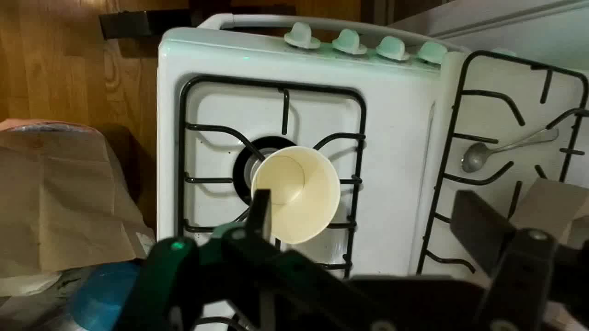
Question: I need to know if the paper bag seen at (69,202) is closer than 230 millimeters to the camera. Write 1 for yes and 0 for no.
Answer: 0

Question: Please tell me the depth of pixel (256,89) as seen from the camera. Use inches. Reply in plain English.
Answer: Pixel (256,89) is at a depth of 16.2 inches.

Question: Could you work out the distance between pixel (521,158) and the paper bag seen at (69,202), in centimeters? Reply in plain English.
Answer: The straight-line distance between pixel (521,158) and the paper bag seen at (69,202) is 66.6 centimeters.

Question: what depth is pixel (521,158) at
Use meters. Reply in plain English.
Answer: Measured from the camera, pixel (521,158) is 0.479 meters away.

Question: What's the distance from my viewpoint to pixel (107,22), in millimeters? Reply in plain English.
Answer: Pixel (107,22) appears at a camera distance of 1092 millimeters.

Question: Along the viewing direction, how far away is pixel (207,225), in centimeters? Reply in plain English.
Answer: Seen from the camera, pixel (207,225) lies at a depth of 43.6 centimeters.

